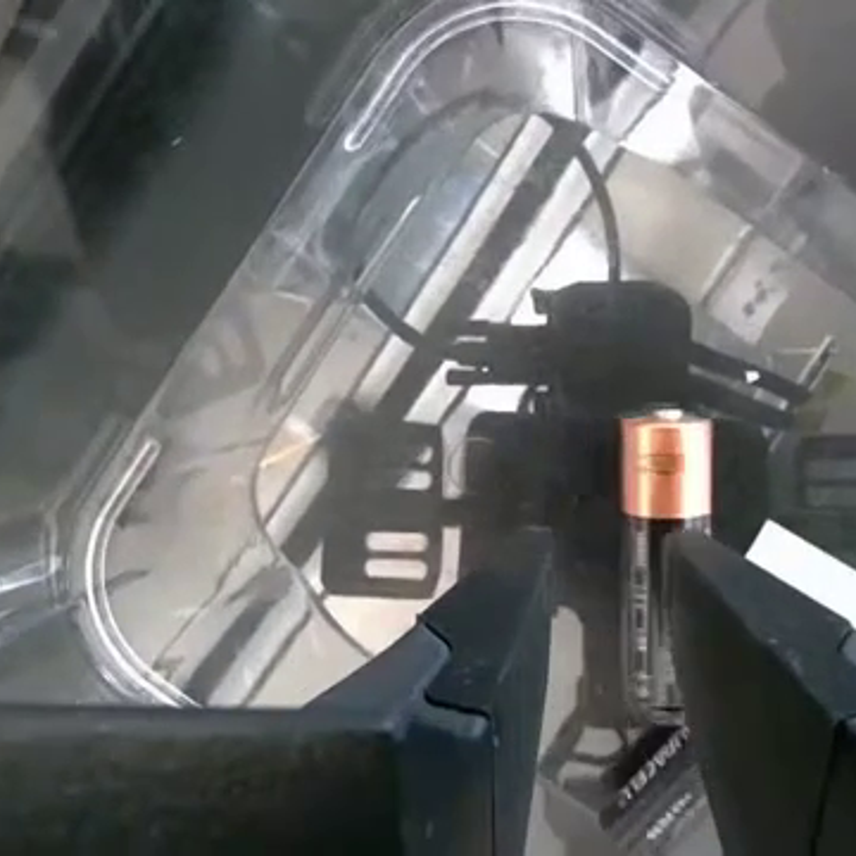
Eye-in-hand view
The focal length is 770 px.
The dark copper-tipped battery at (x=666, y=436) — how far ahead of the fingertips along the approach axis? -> 1.4 cm
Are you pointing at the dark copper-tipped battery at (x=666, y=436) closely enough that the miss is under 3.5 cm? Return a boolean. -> true
